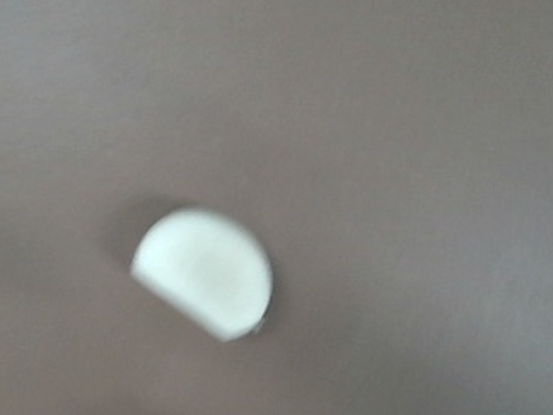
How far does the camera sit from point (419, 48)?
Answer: Depth: 326 mm.
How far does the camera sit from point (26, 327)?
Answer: Depth: 305 mm.
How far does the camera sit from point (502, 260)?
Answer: Depth: 337 mm.
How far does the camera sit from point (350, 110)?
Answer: Depth: 323 mm.
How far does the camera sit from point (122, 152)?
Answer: Depth: 308 mm.
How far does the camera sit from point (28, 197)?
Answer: Depth: 302 mm.
